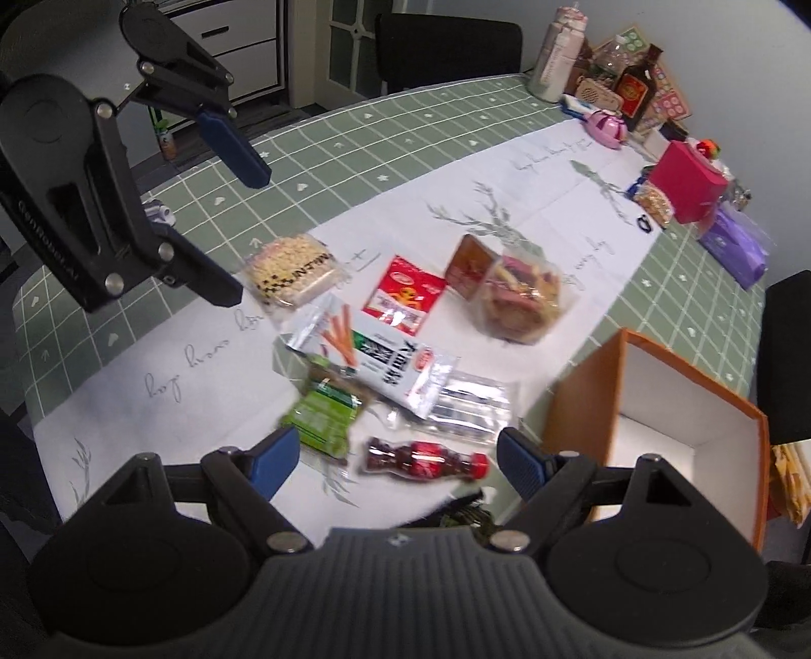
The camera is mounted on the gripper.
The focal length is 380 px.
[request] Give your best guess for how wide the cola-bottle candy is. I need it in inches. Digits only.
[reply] 1.2
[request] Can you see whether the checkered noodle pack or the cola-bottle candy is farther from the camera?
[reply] checkered noodle pack
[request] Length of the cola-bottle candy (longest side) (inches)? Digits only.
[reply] 3.9
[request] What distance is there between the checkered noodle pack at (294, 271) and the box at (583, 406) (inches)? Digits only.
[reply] 11.2
